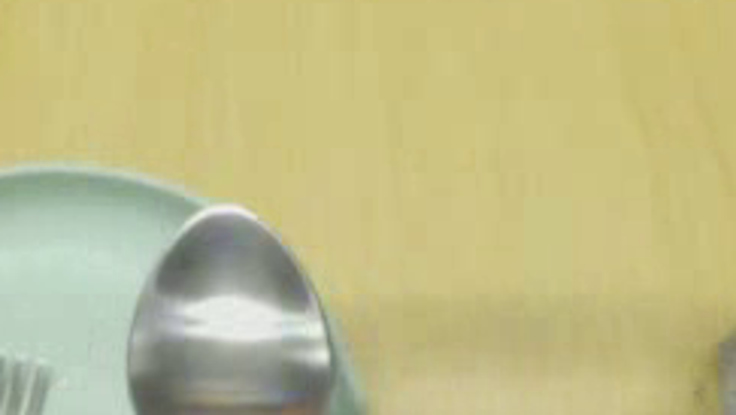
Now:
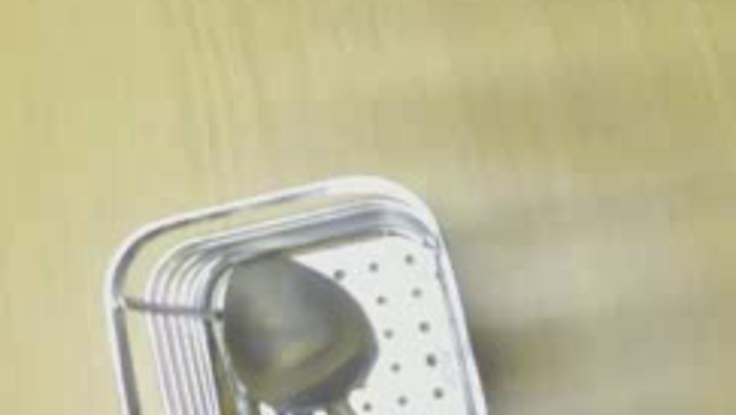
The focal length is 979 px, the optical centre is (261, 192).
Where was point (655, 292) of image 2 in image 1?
out of view
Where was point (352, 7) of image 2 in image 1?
out of view
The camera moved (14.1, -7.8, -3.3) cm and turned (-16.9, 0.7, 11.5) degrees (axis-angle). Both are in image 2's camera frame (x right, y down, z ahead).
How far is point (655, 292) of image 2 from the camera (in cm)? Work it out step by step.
Match in image 1: out of view, so can't triangulate
Depth by eye ≈ 28.5 cm
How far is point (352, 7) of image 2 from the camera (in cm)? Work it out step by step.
Match in image 1: out of view, so can't triangulate
Depth by eye ≈ 32.0 cm
